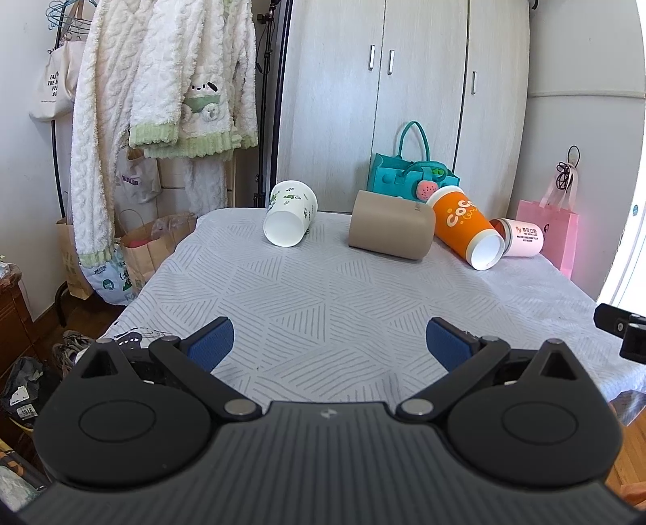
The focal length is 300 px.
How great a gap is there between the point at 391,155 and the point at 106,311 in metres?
1.388

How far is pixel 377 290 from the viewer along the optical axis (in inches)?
12.42

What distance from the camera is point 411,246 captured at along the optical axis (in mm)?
371

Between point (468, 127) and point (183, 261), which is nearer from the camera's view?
point (183, 261)

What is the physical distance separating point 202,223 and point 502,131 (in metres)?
1.242

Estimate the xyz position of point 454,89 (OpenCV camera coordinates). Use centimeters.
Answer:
(50.2, -62.5, 98.4)

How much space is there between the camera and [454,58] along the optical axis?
92.8 centimetres

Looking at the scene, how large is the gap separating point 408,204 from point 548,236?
860 mm

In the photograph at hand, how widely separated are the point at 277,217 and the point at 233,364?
0.692ft

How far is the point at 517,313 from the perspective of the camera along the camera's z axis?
11.38 inches

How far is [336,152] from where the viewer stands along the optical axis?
105.9 centimetres

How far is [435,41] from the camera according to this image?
89.8cm

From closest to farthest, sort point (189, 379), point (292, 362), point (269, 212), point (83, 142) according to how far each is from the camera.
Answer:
point (189, 379)
point (292, 362)
point (269, 212)
point (83, 142)

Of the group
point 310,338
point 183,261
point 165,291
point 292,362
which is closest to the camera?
point 292,362

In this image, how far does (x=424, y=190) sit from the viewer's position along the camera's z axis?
2.956 feet

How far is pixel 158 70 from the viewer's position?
500 mm

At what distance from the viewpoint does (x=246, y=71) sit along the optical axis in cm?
84.7

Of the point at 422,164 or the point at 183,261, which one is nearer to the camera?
the point at 183,261

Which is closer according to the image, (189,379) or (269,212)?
(189,379)

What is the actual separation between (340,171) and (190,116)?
59.2 centimetres

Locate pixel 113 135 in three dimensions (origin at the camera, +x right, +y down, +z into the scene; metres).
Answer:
(-0.625, -0.332, 0.671)

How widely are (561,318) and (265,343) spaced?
345 mm

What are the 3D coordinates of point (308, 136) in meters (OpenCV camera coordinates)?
(-0.066, -0.403, 1.026)
